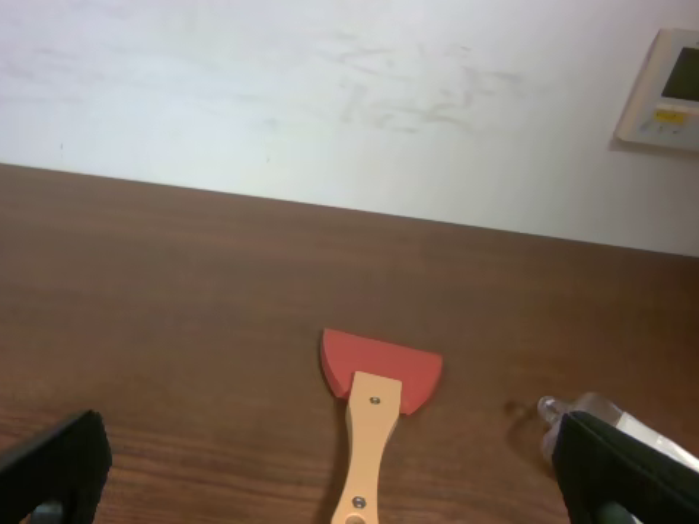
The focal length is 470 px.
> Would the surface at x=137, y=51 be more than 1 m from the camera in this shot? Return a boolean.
false
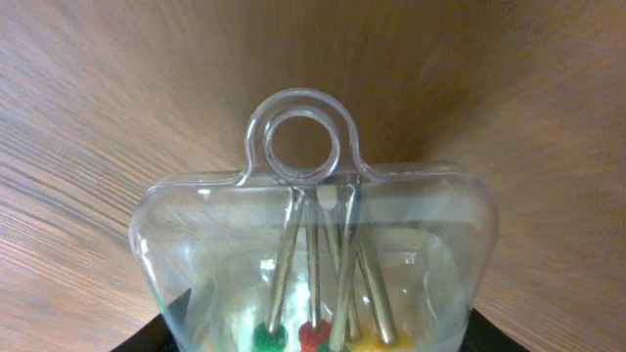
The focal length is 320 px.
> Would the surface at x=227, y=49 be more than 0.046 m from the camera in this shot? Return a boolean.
true
